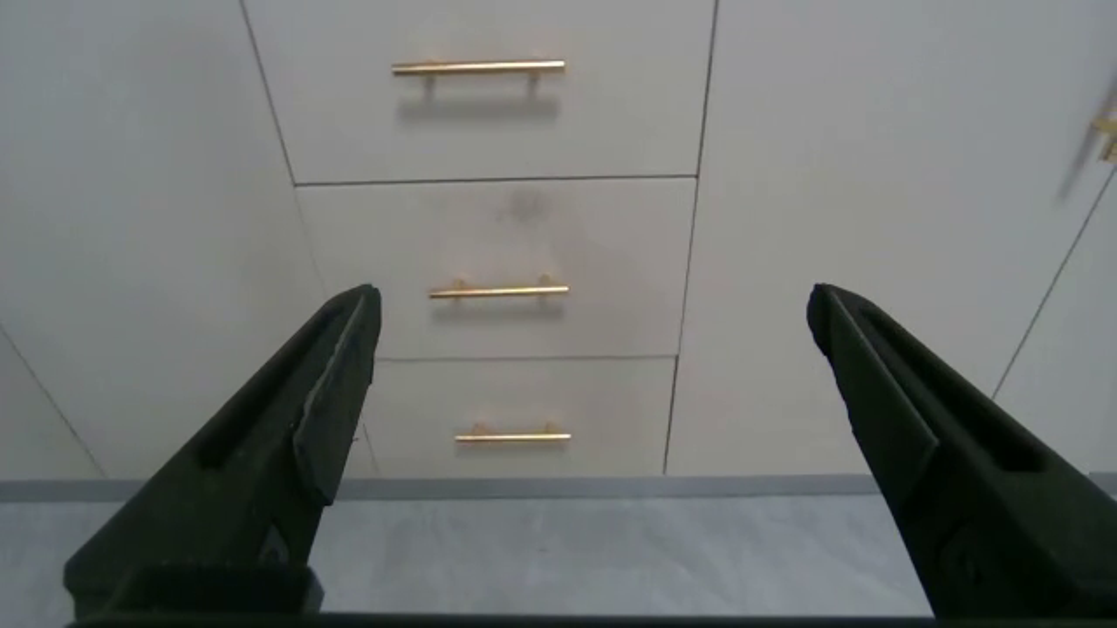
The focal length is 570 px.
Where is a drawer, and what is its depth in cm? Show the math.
Location: (596, 121)
Endpoints: (271, 91), (704, 91)
Span in pixels = 704 − 271 = 433 px
True span ≈ 38.1 cm
Depth = focal length × true span / span in pixels = 570 × 38.1 / 433 = 50.2 cm
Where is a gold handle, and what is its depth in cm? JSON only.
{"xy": [533, 67], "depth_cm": 47.7}
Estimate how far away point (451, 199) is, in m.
0.558
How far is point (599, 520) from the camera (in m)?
0.825
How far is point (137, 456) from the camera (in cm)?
79.2
